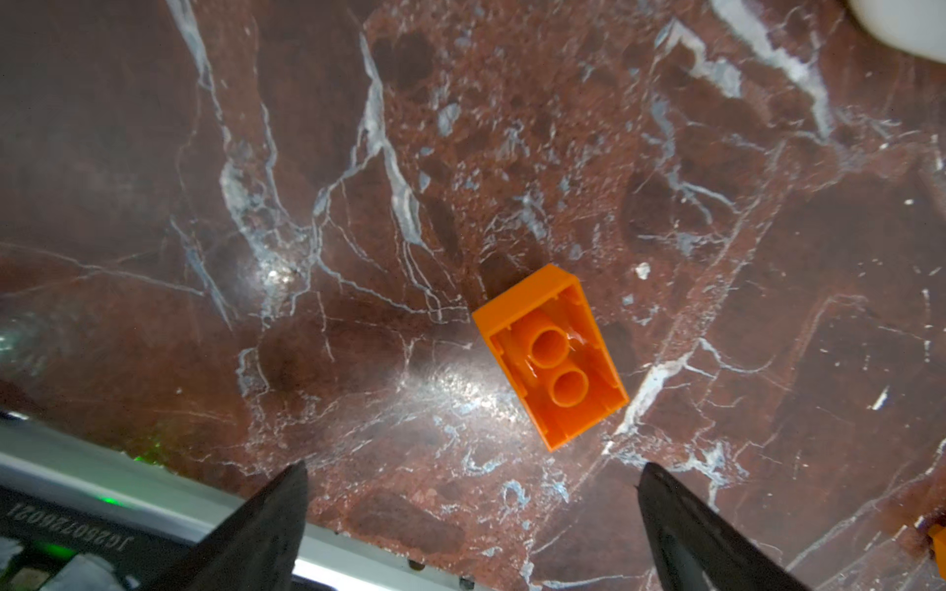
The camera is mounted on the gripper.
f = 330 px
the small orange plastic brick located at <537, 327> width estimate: 3.1 cm
